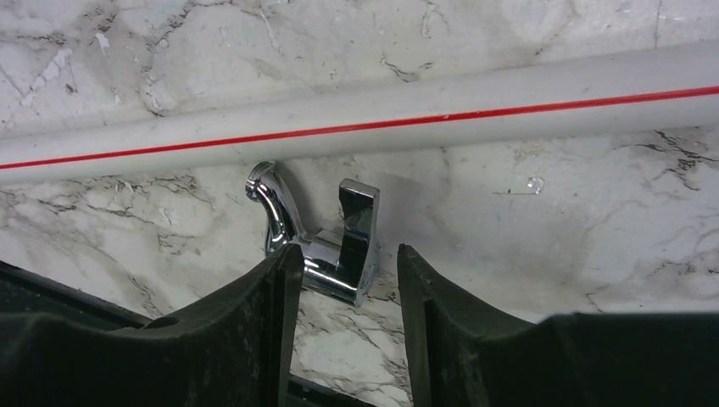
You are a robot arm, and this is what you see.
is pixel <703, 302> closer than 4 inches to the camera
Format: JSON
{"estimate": false}
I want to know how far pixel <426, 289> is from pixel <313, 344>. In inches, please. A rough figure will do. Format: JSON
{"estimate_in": 6}
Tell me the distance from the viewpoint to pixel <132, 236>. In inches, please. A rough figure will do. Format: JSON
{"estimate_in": 9}
